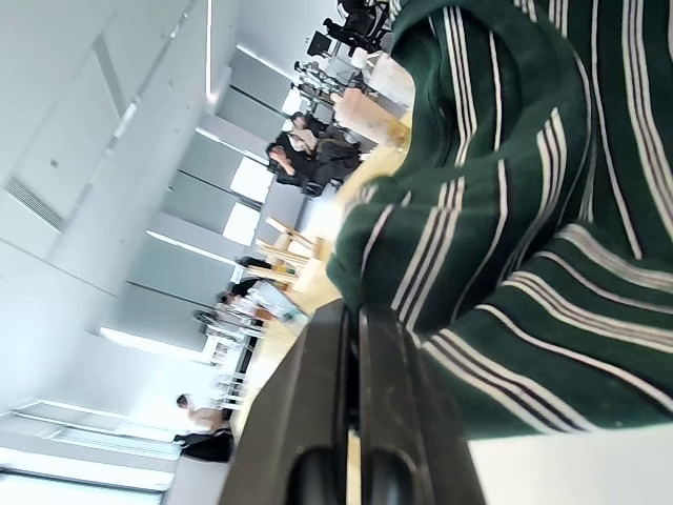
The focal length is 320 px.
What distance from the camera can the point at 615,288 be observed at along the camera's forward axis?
126 millimetres

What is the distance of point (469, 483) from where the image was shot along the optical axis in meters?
0.050

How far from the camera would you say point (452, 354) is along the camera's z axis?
0.380 ft

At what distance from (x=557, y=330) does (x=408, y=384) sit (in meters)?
0.085

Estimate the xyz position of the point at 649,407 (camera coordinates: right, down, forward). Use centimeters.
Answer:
(9.9, 4.3, 10.2)

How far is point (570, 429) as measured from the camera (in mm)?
95

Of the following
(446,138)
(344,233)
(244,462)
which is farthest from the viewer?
(446,138)

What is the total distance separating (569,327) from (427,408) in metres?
0.088

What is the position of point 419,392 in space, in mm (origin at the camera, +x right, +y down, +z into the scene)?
(14, 23, 61)

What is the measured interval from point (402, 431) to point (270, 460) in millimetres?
22

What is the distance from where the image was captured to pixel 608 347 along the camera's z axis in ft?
0.375

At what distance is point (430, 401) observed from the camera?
0.198 ft

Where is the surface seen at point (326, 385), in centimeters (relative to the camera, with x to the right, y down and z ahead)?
(-0.3, 2.2, 6.2)

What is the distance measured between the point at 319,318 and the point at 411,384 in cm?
2.9

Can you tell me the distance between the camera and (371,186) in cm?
13.9

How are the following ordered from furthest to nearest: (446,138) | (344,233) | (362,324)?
(446,138) > (344,233) > (362,324)

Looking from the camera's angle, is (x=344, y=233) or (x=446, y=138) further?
(x=446, y=138)

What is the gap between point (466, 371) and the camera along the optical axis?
11.1 cm

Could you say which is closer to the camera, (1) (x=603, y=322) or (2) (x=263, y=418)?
(2) (x=263, y=418)

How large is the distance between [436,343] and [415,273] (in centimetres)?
2.8

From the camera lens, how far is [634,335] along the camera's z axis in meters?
0.119

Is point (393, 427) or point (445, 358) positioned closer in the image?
point (393, 427)
